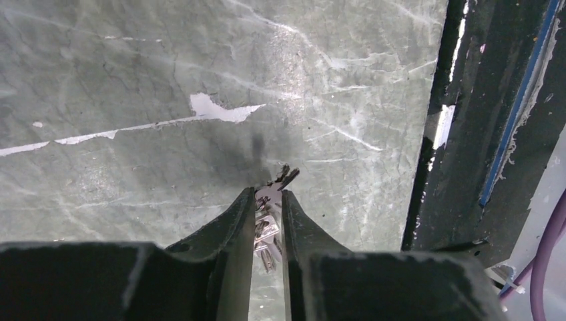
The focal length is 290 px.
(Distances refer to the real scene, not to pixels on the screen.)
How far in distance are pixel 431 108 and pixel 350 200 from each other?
7.6 cm

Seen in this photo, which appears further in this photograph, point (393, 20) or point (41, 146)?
point (393, 20)

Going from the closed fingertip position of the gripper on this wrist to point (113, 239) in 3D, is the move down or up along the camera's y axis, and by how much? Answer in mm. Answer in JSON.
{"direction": "down", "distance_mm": 22}

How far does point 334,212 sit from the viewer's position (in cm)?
18.9

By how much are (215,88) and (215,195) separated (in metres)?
0.057

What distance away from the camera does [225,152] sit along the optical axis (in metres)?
0.145

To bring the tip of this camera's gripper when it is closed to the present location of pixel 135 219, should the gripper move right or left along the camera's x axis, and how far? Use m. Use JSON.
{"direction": "left", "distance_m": 0.069}

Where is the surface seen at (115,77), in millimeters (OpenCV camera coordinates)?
(-67, -34, 115)

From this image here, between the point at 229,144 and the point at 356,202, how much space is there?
9.5 cm

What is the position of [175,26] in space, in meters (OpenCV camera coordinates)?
(-0.042, -0.054, 0.113)

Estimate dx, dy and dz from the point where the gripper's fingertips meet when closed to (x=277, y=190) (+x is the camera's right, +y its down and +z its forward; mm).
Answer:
(4, -2, 12)

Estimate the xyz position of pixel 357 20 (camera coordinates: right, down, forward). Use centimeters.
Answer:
(3.5, -6.7, 13.5)

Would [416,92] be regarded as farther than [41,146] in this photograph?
Yes

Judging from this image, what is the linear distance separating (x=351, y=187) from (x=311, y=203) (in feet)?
0.092

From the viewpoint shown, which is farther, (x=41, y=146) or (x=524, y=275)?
(x=524, y=275)

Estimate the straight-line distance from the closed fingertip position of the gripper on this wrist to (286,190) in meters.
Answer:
0.009

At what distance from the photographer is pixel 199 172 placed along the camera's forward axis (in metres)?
0.145

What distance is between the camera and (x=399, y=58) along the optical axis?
15.1cm

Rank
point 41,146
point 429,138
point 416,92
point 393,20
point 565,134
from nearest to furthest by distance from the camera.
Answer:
point 41,146
point 393,20
point 416,92
point 429,138
point 565,134

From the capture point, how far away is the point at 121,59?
0.369ft

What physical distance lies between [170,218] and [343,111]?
0.108 metres

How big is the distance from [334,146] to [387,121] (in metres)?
0.035

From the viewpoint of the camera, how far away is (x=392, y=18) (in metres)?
0.140

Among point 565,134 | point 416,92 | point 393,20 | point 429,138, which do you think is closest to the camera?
point 393,20

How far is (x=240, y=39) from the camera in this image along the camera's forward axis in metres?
0.123

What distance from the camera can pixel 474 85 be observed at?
17.5cm

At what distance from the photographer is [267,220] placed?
16.8cm
